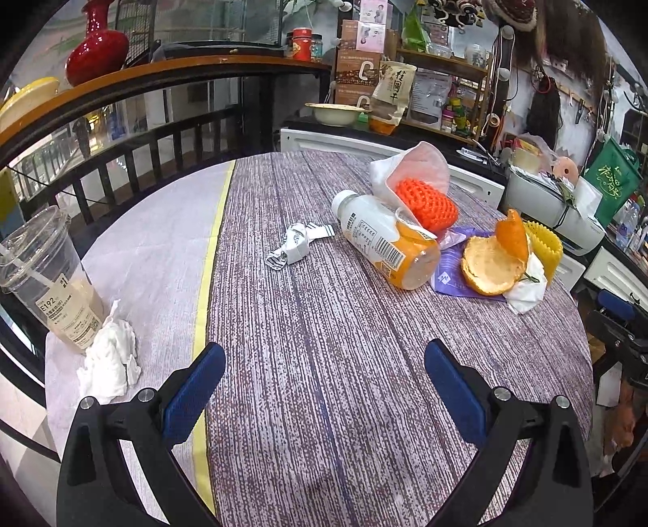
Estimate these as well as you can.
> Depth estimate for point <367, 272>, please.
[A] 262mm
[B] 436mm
[A] 262mm
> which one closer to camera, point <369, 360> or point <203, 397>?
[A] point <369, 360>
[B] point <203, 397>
[B] point <203, 397>
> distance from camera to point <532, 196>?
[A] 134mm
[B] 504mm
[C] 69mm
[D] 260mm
[B] 504mm
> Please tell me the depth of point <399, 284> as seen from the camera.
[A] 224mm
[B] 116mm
[A] 224mm
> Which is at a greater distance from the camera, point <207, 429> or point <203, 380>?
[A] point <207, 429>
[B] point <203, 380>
[A] point <207, 429>
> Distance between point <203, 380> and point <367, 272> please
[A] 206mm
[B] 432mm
[A] 206mm
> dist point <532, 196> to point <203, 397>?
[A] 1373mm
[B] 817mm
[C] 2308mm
[B] 817mm
